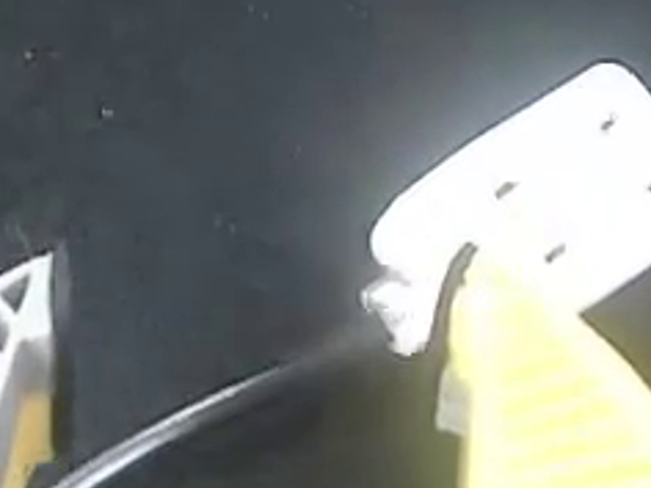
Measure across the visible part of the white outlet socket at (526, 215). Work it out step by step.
Real span ≈ 3.0 cm
Endpoints: (474, 137), (588, 307)
Span in the image = √((588 − 474)² + (307 − 137)²) = 205 px
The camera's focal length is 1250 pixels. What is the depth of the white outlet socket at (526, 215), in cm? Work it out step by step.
Distance from the camera = focal length × real span / span in the image = 1250 × 3.0 / 205 = 18.3 cm
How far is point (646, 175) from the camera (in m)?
0.190
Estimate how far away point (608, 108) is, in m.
0.194
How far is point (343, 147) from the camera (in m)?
0.214
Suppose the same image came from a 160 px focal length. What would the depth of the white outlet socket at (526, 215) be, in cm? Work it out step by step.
Distance from the camera = focal length × real span / span in the image = 160 × 3.0 / 205 = 2.3 cm
